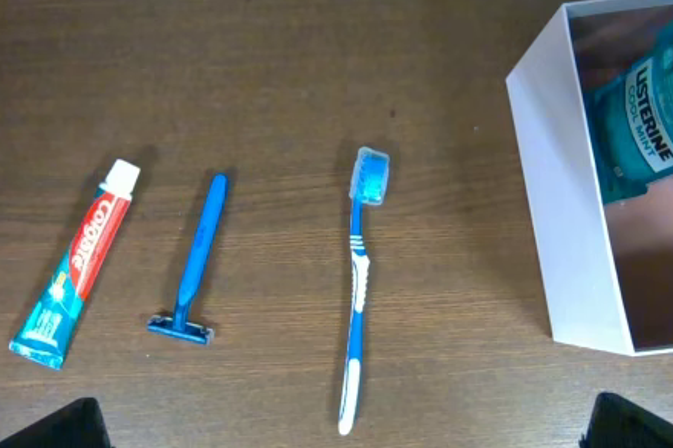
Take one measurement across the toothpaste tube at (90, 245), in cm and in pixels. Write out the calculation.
Physical size ~ 14.1 cm
Endpoints: (33, 360), (131, 164)
Apparent size = sqrt((131 - 33)**2 + (360 - 164)**2) = 219 px
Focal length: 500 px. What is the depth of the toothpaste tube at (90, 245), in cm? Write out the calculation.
Distance from the camera = focal length * physical size / apparent size = 500 * 14.1 / 219 = 32.2 cm
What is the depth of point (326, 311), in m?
0.337
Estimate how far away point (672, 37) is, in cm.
23.8
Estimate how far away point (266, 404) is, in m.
0.329
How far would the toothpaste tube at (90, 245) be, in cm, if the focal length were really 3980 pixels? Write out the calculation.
Distance from the camera = focal length * physical size / apparent size = 3980 * 14.1 / 219 = 256.2 cm
